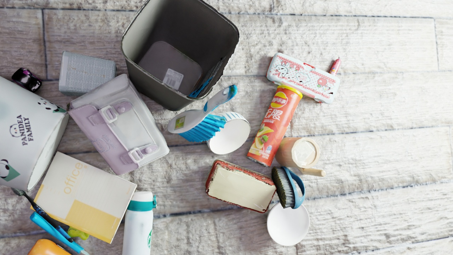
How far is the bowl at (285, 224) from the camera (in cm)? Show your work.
Endpoints: (280, 203), (280, 244)
Physical span ≈ 11.0 cm
Span in the image = 244 − 203 = 41 px
Focal length ≈ 320 px
Depth = focal length × physical span / span in the image = 320 × 11.0 / 41 = 85.9 cm
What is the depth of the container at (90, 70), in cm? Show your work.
Endpoints: (59, 73), (115, 73)
Physical span ≈ 12.9 cm
Span in the image = 115 − 59 = 56 px
Depth = focal length × physical span / span in the image = 320 × 12.9 / 56 = 73.7 cm
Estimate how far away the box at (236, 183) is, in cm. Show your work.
Endpoints: (208, 176), (272, 198)
Physical span ≈ 17.2 cm
Span in the image = √((272 − 208)² + (198 − 176)²) = 68 px
Depth = focal length × physical span / span in the image = 320 × 17.2 / 68 = 80.9 cm
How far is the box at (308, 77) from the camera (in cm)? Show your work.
Endpoints: (269, 64), (336, 92)
Physical span ≈ 19.9 cm
Span in the image = √((336 − 269)² + (92 − 64)²) = 73 px
Depth = focal length × physical span / span in the image = 320 × 19.9 / 73 = 87.2 cm
